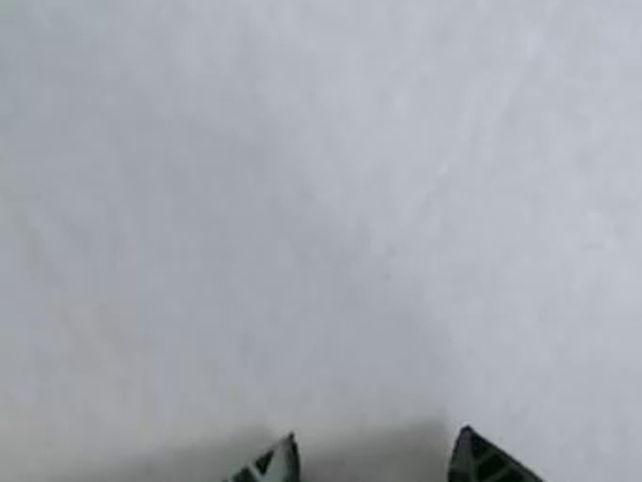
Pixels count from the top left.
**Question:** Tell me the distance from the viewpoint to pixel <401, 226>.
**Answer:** 13.7 cm

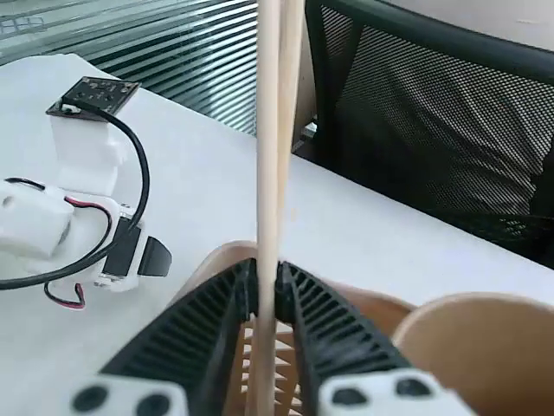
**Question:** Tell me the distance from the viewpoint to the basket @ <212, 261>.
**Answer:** 15.3 cm

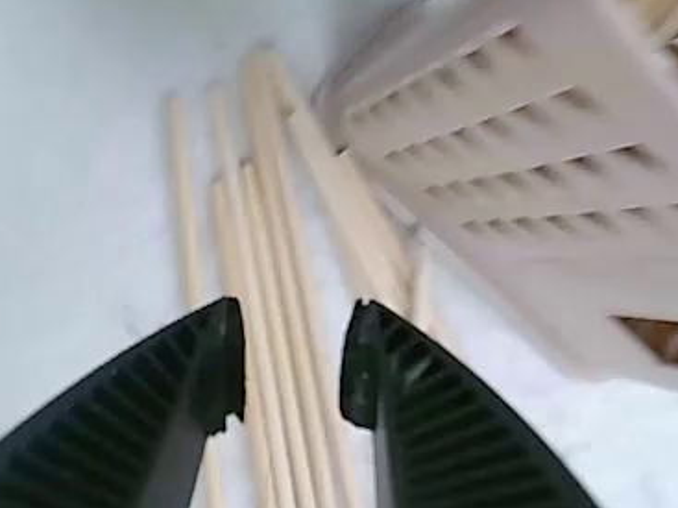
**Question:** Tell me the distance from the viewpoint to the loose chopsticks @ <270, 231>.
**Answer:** 27.9 cm

